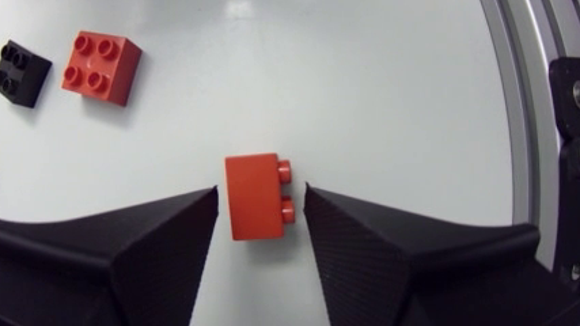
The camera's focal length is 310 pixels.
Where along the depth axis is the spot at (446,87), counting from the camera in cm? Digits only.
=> 14.4
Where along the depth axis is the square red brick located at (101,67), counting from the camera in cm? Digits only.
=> 12.0
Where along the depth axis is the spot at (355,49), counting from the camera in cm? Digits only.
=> 14.2
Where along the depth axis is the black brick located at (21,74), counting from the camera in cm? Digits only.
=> 11.9
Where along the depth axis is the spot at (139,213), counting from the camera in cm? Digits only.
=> 6.4
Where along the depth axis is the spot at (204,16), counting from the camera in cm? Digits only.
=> 13.9
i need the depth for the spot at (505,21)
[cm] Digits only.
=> 12.9
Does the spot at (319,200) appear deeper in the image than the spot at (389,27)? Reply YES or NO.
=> NO
